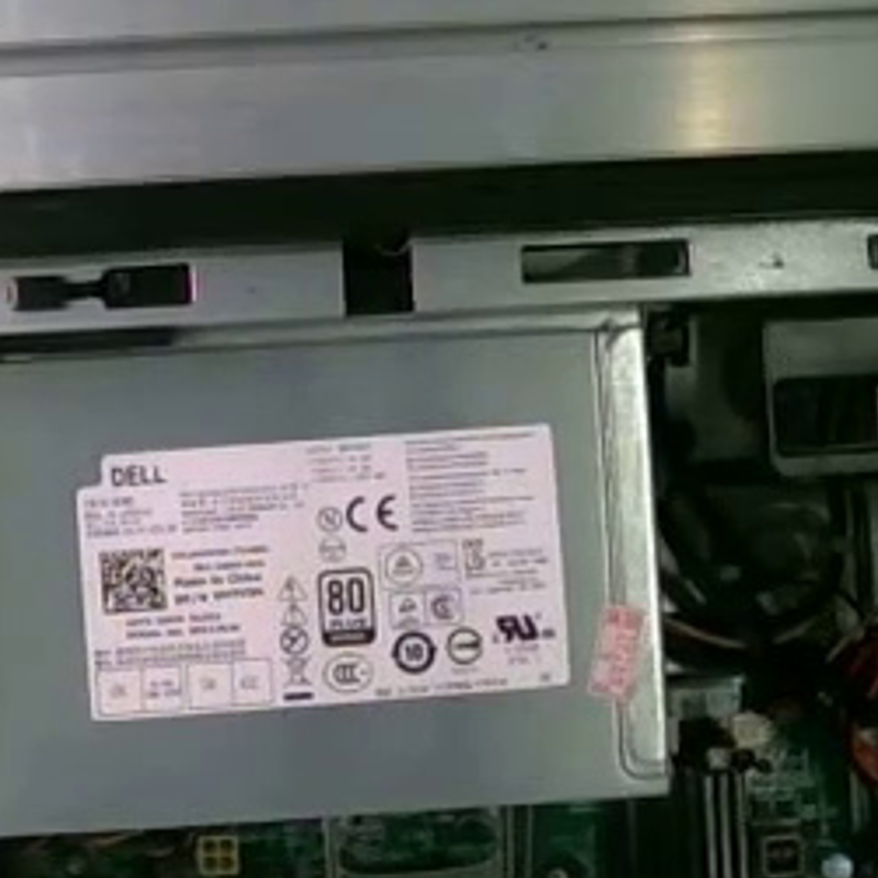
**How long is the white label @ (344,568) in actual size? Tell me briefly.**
The longest measurement of the white label @ (344,568) is around 7.6 cm.

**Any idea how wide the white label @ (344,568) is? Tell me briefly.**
The white label @ (344,568) is approximately 4.2 cm in width.

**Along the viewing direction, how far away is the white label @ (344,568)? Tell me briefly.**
From the lens, the white label @ (344,568) is about 22.2 cm away.

